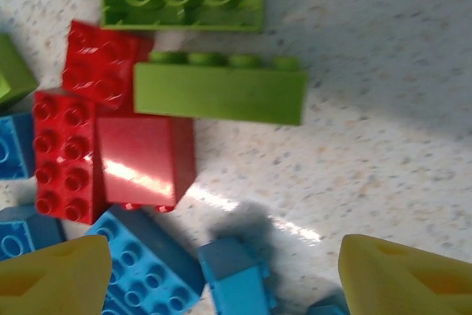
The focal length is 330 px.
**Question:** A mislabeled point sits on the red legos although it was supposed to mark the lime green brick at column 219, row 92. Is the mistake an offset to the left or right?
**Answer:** left

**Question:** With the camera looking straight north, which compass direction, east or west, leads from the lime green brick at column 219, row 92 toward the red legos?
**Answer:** west

